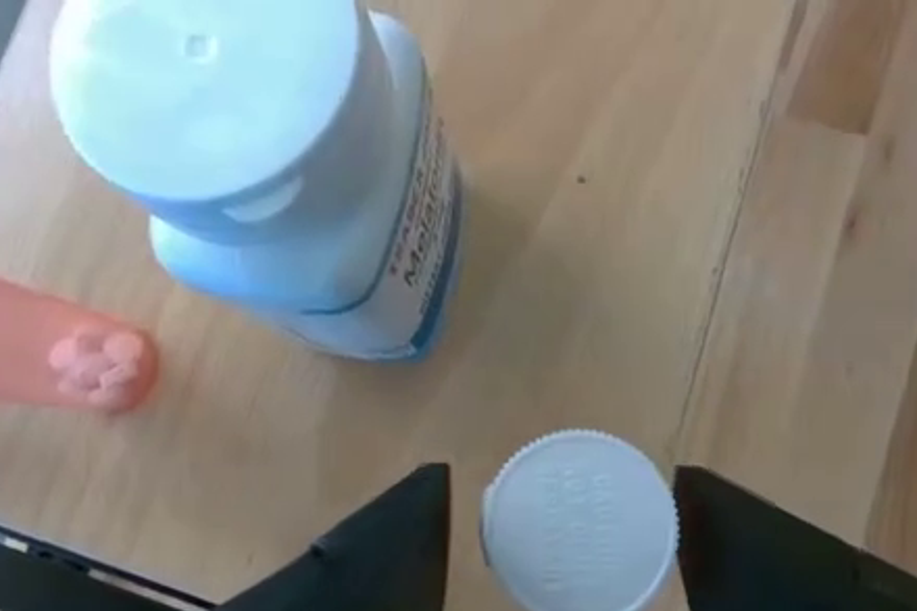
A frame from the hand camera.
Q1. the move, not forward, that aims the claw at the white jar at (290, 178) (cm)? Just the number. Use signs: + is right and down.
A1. (-3.7, -5.1)

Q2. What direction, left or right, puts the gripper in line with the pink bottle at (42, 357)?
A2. left

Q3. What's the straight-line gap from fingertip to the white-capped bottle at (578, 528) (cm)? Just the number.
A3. 2.1

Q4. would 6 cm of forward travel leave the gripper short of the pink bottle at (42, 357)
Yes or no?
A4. no

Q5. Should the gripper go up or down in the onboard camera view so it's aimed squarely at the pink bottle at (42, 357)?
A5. up

